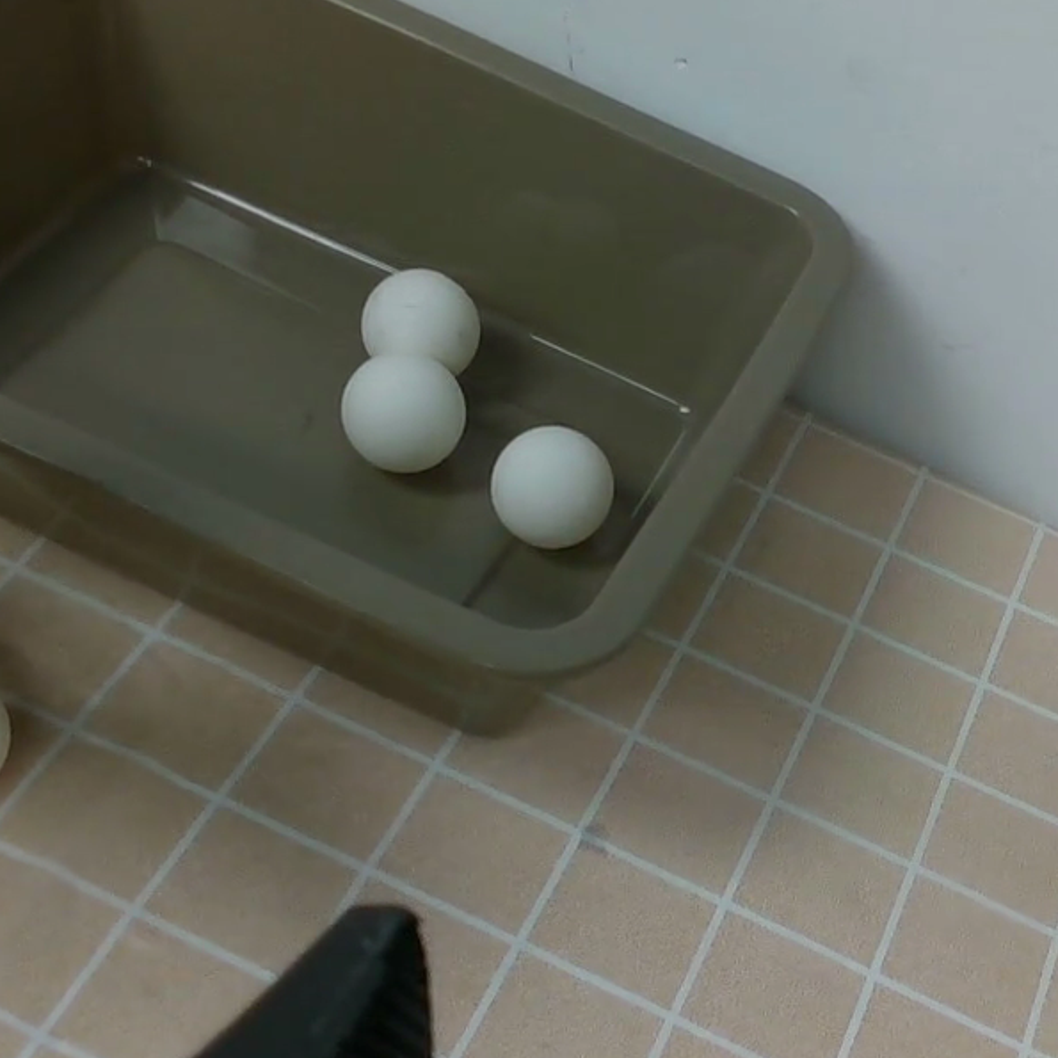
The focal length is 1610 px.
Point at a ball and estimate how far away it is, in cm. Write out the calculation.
Pixel: (552, 473)
Edge pixels: (508, 530), (594, 444)
Size in pixels = sqrt((594 - 508)^2 + (530 - 444)^2) = 122 px
Actual size ≈ 4.0 cm
Depth = focal length * actual size / size in pixels = 1610 * 4.0 / 122 = 52.8 cm
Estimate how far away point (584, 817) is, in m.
0.486
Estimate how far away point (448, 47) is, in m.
0.551
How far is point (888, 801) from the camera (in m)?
0.511
